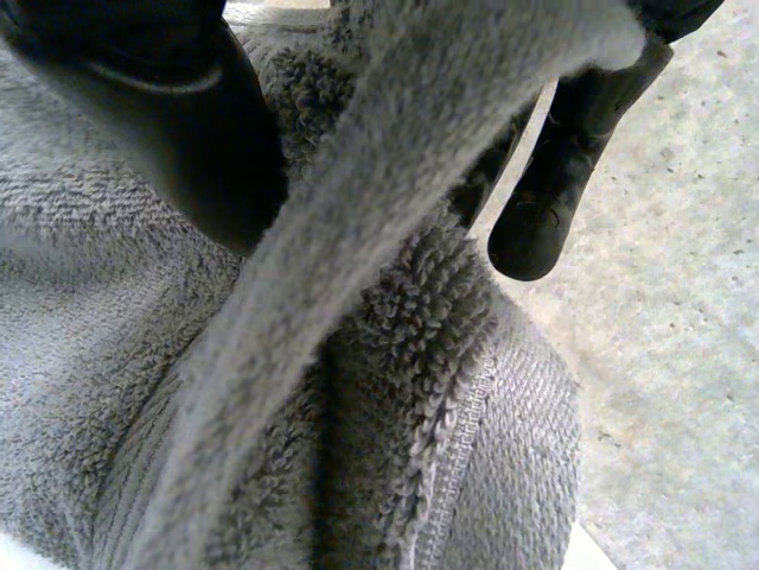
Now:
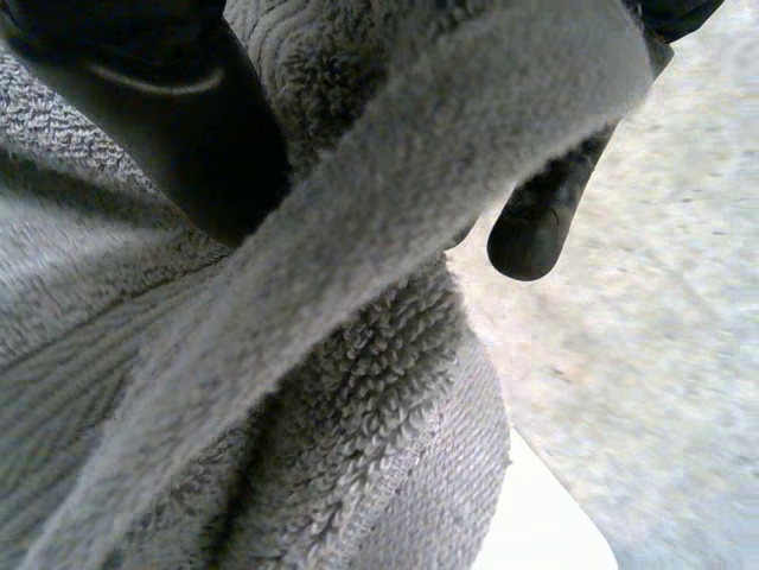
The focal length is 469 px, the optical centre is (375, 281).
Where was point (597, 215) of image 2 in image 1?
[640, 266]
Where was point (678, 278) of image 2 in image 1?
[734, 333]
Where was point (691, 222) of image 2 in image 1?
[745, 274]
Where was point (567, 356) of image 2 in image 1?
[615, 418]
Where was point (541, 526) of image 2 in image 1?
out of view
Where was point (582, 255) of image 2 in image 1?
[626, 309]
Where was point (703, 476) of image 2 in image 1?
out of view
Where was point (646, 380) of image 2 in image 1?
[706, 446]
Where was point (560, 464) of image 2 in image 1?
[612, 541]
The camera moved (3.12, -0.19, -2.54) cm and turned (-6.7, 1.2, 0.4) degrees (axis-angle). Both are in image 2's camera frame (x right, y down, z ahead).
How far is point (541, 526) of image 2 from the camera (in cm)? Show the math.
In image 1: out of view, so can't triangulate
Depth ≈ 60.2 cm
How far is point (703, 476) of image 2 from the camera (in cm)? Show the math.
In image 1: out of view, so can't triangulate
Depth ≈ 58.7 cm
